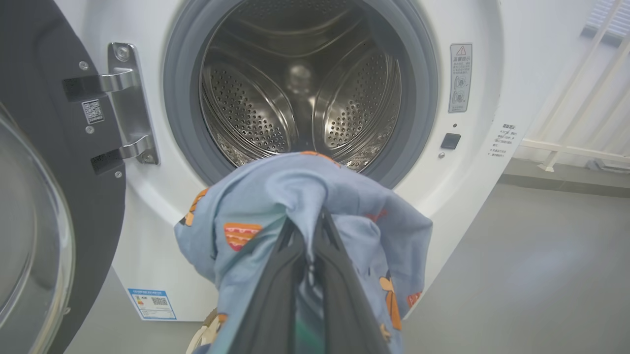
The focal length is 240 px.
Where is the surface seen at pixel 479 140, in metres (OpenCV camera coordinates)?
(0.220, -0.039, 0.313)

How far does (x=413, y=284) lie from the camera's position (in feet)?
0.527

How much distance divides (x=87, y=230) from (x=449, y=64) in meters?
0.418

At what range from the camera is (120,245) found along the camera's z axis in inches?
13.77

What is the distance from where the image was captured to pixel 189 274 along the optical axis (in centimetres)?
39.7

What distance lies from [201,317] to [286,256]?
521 mm

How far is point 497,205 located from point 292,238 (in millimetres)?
1274

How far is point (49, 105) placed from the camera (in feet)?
0.569

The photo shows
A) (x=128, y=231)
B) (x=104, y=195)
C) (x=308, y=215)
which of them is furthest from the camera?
(x=128, y=231)

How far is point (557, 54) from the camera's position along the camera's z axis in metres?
0.254

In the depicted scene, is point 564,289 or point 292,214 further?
point 564,289

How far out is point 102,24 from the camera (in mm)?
218

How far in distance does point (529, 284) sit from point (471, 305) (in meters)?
0.253

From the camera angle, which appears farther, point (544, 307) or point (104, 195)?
point (544, 307)

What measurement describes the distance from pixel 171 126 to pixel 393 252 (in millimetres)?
274

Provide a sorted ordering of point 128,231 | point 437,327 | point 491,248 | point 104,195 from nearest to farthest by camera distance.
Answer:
point 104,195 → point 128,231 → point 437,327 → point 491,248

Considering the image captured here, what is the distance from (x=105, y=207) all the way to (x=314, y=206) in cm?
26.2

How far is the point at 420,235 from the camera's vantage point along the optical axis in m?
0.157

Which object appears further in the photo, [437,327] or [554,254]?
[554,254]

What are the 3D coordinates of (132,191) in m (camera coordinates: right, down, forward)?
(-0.231, 0.027, 0.305)

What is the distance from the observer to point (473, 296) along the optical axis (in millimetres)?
634

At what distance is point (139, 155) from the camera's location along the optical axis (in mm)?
293

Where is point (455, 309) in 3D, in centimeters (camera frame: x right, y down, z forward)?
(36.4, 35.4, 59.8)
